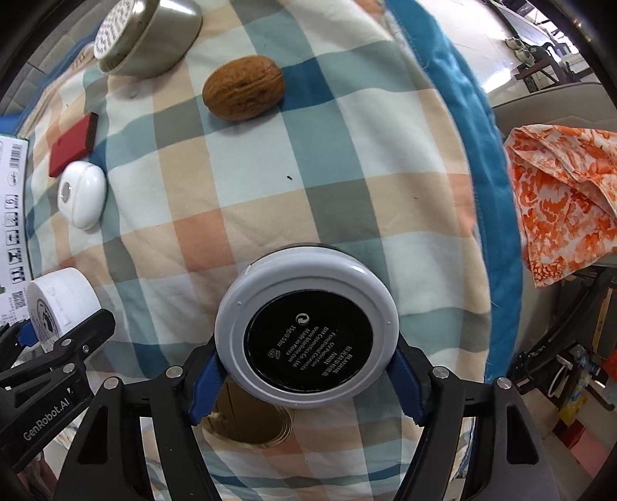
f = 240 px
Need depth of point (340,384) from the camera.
9.4 cm
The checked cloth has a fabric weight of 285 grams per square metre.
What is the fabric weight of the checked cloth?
285 grams per square metre
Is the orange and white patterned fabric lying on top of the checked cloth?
No, it is off to the right of the checked cloth.
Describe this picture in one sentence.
A black gripper holds a round, pale container with a black label over a checked cloth, with a walnut and several other small objects lying nearby.
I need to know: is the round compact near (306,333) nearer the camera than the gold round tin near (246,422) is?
yes
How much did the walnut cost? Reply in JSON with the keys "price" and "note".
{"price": null, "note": "The price of the walnut can't be told from the photo."}
